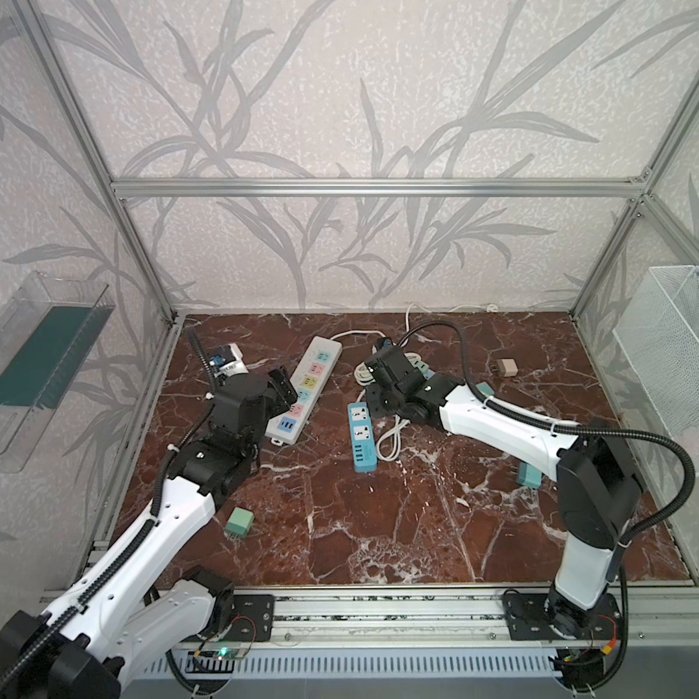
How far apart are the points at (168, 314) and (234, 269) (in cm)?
26.1
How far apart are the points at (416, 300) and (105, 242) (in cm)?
81.1
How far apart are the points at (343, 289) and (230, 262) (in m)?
0.32
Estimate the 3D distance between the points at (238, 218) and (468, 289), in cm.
65.9
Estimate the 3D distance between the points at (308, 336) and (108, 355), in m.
0.49
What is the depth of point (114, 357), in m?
1.02
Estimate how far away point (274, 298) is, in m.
1.26
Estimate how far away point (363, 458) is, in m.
0.93
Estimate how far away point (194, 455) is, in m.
0.56
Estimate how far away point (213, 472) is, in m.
0.54
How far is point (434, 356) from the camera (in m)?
1.15
